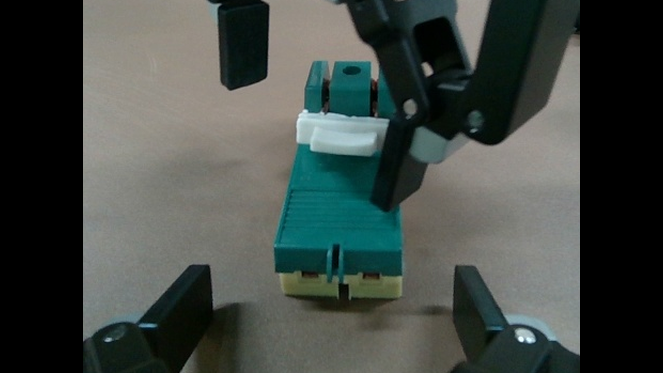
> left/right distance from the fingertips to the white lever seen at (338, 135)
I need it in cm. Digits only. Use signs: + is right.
0.3
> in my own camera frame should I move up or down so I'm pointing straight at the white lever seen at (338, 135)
up
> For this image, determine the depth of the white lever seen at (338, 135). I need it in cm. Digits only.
15.2
